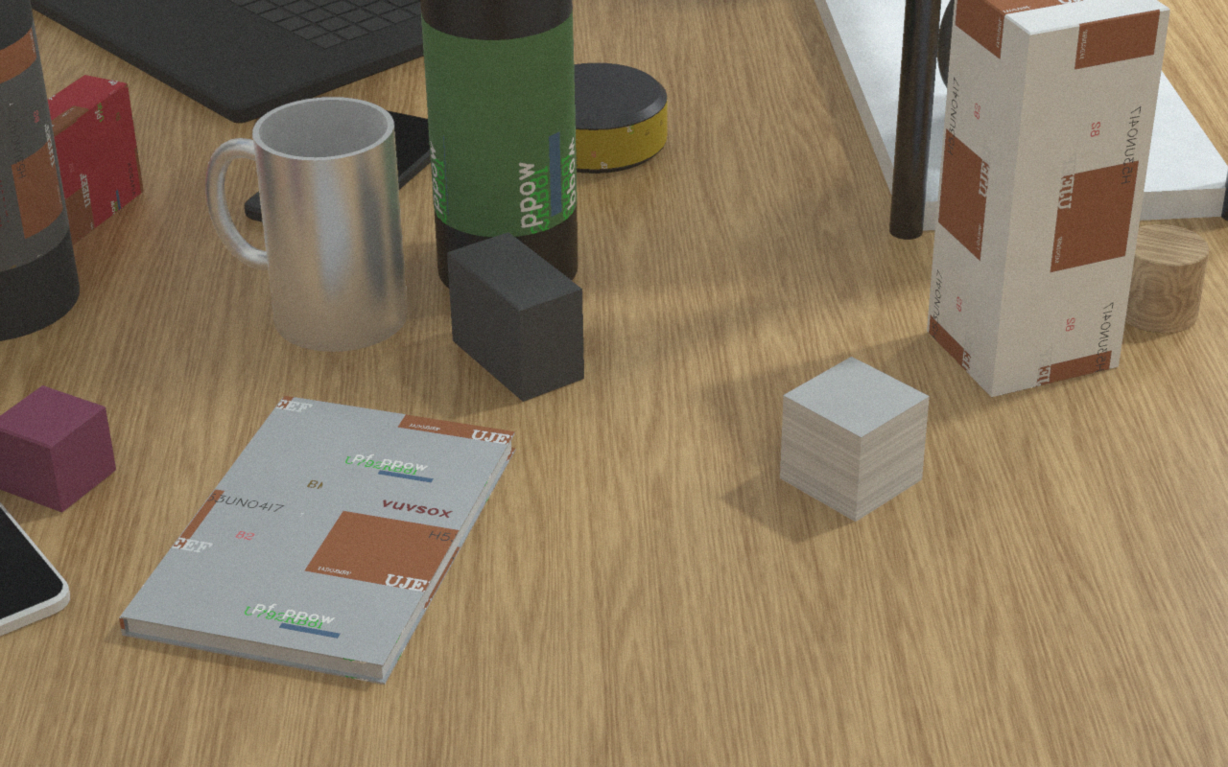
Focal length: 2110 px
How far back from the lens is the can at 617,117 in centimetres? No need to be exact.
122cm
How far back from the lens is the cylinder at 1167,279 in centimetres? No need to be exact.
106cm
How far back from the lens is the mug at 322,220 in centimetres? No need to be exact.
103cm
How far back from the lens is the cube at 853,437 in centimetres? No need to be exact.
93cm
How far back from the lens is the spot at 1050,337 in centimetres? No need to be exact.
103cm
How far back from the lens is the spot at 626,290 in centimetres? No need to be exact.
112cm
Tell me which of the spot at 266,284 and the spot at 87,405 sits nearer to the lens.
the spot at 87,405
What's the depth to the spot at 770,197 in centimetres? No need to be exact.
121cm
